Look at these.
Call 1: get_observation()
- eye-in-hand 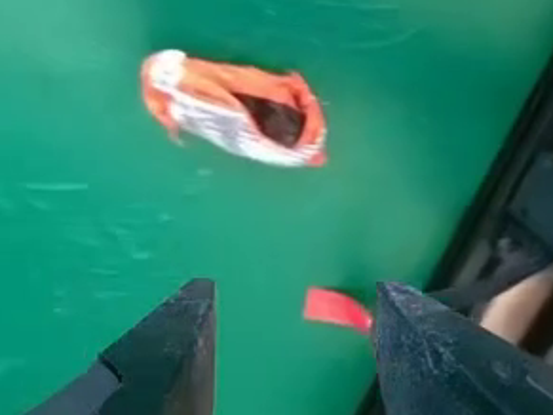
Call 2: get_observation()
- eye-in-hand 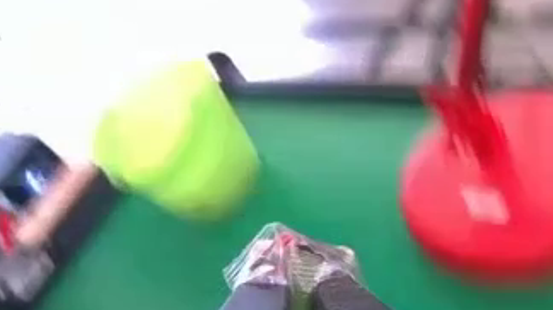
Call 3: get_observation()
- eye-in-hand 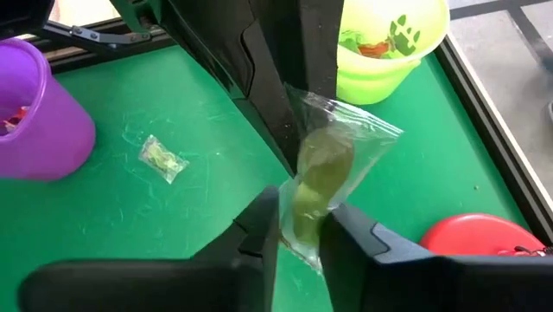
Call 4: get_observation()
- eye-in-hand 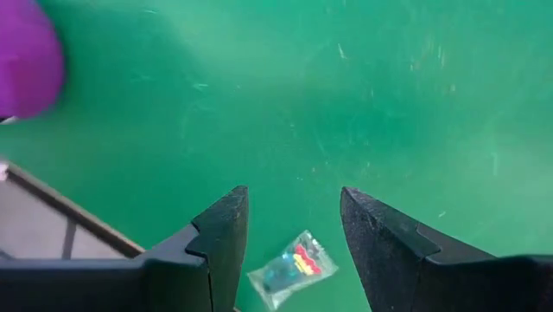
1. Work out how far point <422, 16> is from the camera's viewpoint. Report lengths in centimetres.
17.1 cm or so.
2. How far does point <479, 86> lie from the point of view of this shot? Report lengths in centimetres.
Point <479, 86> sits about 17.0 cm away.
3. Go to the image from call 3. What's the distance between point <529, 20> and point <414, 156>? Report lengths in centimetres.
approx 170.3 cm
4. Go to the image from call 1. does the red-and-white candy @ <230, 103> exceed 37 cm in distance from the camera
No
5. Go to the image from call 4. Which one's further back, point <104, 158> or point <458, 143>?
Point <104, 158> is the farther one.
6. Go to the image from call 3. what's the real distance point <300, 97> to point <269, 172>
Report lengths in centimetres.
About 29.8 cm apart.
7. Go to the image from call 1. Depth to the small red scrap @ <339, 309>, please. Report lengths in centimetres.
27.6 cm from the camera.
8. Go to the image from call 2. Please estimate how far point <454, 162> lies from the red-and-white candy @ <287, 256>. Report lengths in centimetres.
They're about 32.5 cm apart.
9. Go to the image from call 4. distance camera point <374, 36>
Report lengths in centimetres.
18.2 cm from the camera.
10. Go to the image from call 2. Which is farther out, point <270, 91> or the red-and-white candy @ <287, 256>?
The farther one is point <270, 91>.
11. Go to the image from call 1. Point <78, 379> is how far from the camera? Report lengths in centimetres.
It's 6.9 cm away.
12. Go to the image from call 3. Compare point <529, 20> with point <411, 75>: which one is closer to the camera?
Pretty sure it's point <411, 75>.
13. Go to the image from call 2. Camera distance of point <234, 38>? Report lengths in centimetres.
Estimated at 281.2 cm.
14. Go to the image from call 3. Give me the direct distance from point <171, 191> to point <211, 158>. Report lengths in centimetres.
That's roughly 6.9 cm.
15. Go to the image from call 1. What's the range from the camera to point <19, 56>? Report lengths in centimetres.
22.8 cm.
